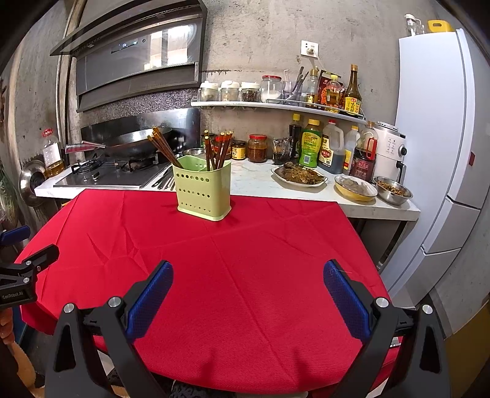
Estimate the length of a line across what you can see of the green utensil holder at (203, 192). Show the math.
Actual span ≈ 14.3 cm
Edge pixels: (175, 188), (230, 188)
Span in the image = 230 - 175 = 55 px
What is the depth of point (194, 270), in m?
0.33
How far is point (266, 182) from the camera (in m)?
0.71
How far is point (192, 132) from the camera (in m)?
0.90
